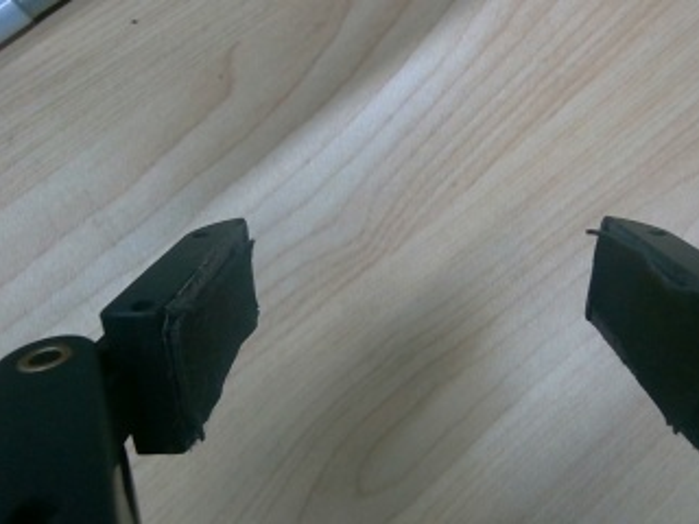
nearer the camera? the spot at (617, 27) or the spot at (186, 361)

The spot at (186, 361).

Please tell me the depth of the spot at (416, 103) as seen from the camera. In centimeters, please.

15.0 centimeters.

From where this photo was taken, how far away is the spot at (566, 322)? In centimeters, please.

13.5 centimeters.

